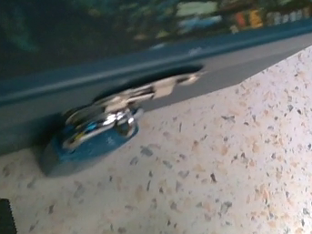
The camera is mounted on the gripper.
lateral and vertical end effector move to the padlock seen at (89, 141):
left 2 cm; up 2 cm
